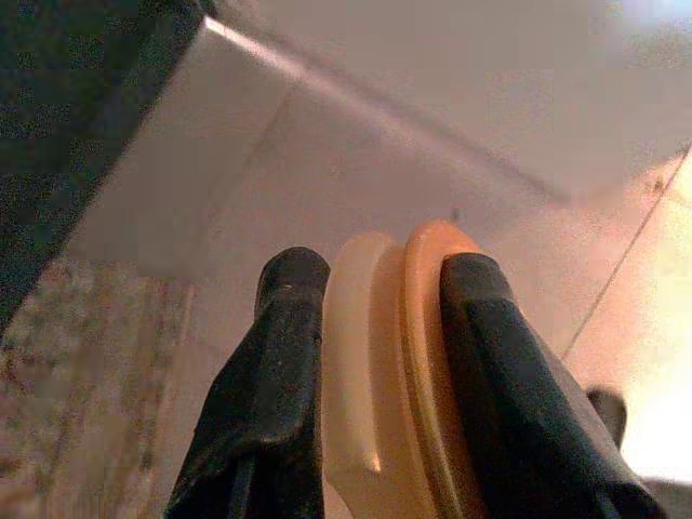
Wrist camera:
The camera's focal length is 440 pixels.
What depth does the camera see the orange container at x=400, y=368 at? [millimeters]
70 mm
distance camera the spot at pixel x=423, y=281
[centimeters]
8.2 cm
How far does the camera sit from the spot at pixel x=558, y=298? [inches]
26.4 in
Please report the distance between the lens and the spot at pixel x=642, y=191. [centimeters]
69.1 cm
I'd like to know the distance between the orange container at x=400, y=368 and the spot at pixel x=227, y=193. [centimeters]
71.6 cm
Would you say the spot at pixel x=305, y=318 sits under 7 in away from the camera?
yes
